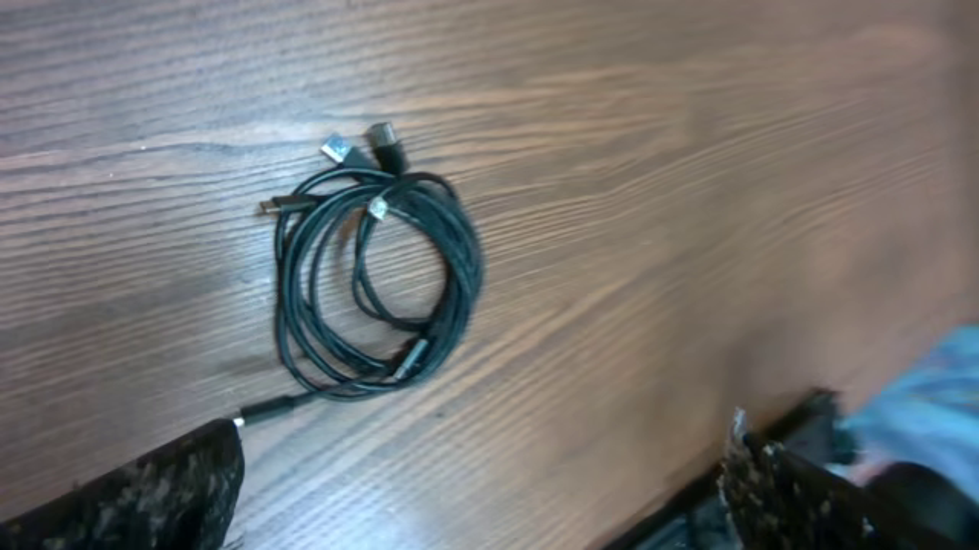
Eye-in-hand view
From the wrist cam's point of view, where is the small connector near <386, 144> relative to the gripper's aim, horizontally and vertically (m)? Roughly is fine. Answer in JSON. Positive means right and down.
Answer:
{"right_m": -0.06, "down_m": -0.01}
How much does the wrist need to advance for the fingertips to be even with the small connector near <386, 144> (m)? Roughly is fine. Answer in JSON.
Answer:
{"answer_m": 0.23}
